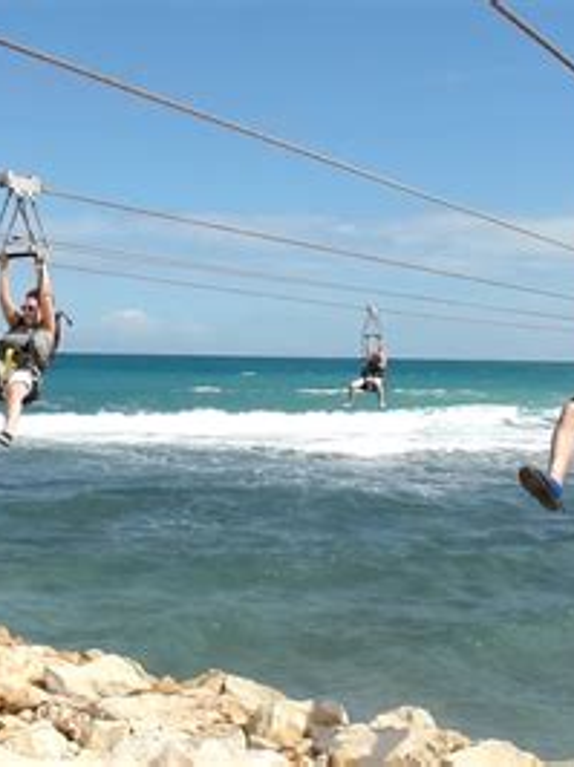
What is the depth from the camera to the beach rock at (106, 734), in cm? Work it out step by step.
Opposite edges: (81, 735), (128, 735)
Real size parallel to the image plane: about 34.9 cm
Apparent size = 128 - 81 = 47 px
Focal length: about 1350 px
Distance from the camera = focal length * real size / apparent size = 1350 * 34.9 / 47 = 1002.4 cm
